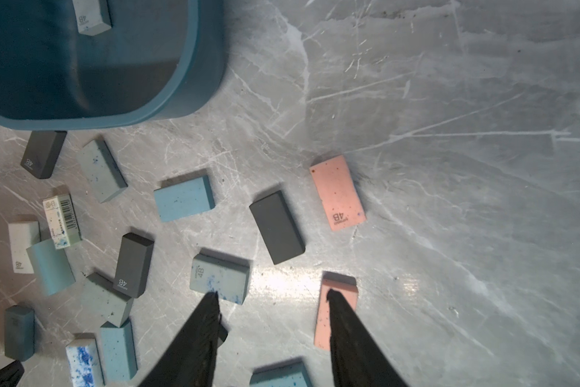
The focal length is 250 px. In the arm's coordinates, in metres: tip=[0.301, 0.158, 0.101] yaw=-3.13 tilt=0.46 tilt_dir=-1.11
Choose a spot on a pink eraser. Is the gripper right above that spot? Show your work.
Pink eraser: at (333, 183)
Spot straight below the gripper: (299, 236)
Offset right in the image ≈ 0.022 m
Offset up in the image ≈ 0.036 m
Image right, in the arm's axes = (cos(yaw), sin(yaw)) = (cos(-3.13), sin(-3.13)) = (-1.000, -0.012)
Image up, in the arm's axes = (-sin(yaw), cos(yaw)) = (0.012, -1.000)
Move = offset right × image right + offset up × image up = 0.022 × (-1.000, -0.012) + 0.036 × (0.012, -1.000) = (-0.022, -0.036) m
New position = tip + move = (0.301, 0.158) + (-0.022, -0.036) = (0.279, 0.122) m
Distance to move = √((-0.022)² + (-0.036)²) = 0.042 m
Lined up (within 0.02 m)? 0.042 ≥ 0.02, so no
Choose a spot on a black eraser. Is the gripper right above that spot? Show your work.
Black eraser: at (275, 223)
Spot straight below the gripper: (299, 236)
Offset right in the image ≈ -0.018 m
Offset up in the image ≈ 0.007 m
Image right, in the arm's axes = (cos(yaw), sin(yaw)) = (cos(-3.13), sin(-3.13)) = (-1.000, -0.012)
Image up, in the arm's axes = (-sin(yaw), cos(yaw)) = (0.012, -1.000)
Move = offset right × image right + offset up × image up = -0.018 × (-1.000, -0.012) + 0.007 × (0.012, -1.000) = (0.018, -0.007) m
New position = tip + move = (0.301, 0.158) + (0.018, -0.007) = (0.319, 0.151) m
Distance to move = √(0.018² + (-0.007)²) = 0.019 m
Lined up (within 0.02 m)? 0.019 < 0.02, so yes
